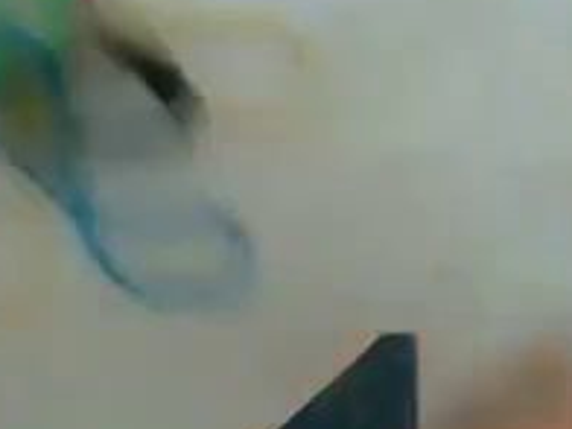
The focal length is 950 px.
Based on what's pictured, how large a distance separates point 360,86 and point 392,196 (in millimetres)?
30

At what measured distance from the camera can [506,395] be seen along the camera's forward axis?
0.804ft

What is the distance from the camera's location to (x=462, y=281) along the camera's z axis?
0.245 m

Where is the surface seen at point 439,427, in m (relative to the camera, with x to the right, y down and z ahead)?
(0.041, 0.056, 0.245)

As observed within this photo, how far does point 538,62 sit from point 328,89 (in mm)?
57

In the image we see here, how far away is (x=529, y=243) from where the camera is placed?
9.67 inches

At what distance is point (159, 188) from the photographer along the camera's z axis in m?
0.245

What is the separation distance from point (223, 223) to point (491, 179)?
0.233 feet

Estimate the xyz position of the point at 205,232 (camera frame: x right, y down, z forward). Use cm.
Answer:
(-2.0, 0.4, 24.5)

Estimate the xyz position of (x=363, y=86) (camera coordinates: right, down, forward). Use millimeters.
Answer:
(21, -33, 245)

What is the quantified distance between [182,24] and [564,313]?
0.410 feet

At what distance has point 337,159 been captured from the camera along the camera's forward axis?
0.805 ft

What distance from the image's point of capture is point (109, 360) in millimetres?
244

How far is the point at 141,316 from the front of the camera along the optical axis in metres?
0.244

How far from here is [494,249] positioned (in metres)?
0.246

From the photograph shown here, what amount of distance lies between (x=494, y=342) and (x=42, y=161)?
125 mm

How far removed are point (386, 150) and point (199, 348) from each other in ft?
0.229

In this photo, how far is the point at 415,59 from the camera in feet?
0.806
